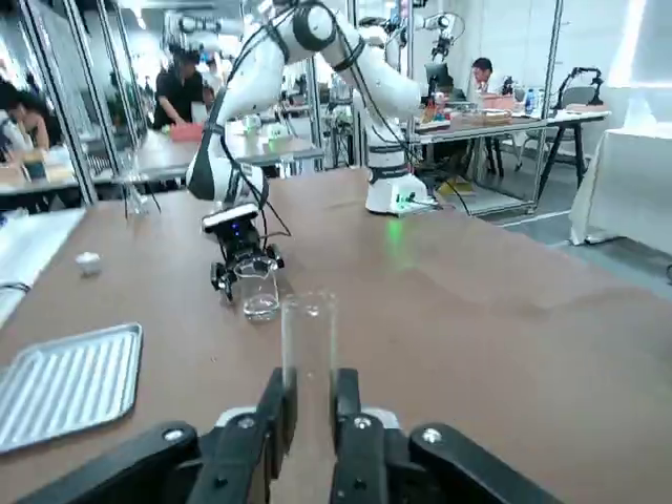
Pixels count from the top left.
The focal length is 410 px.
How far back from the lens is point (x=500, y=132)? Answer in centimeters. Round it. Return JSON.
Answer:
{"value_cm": 299}
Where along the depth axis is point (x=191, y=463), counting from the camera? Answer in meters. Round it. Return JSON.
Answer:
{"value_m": 0.09}
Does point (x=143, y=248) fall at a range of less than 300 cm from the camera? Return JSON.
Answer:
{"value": true}
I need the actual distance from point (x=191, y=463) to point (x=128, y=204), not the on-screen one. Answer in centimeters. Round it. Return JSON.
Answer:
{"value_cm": 164}
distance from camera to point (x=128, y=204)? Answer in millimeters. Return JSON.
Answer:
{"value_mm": 1518}
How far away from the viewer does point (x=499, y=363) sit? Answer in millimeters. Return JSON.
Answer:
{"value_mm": 612}
